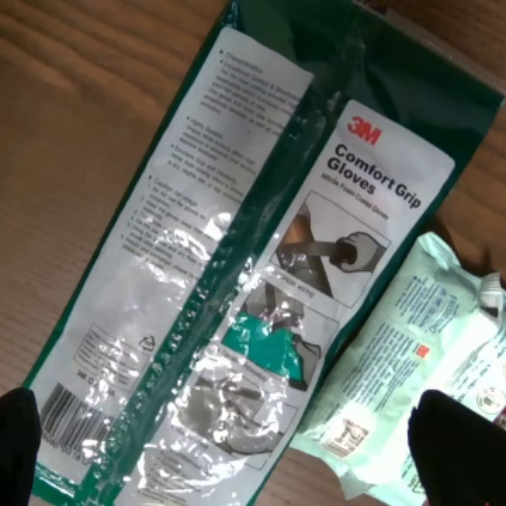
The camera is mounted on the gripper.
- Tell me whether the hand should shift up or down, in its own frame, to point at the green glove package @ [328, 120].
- It's up.
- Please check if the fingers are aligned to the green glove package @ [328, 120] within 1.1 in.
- Nope.
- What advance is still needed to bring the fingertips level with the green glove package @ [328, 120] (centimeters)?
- 14.6 cm or so.
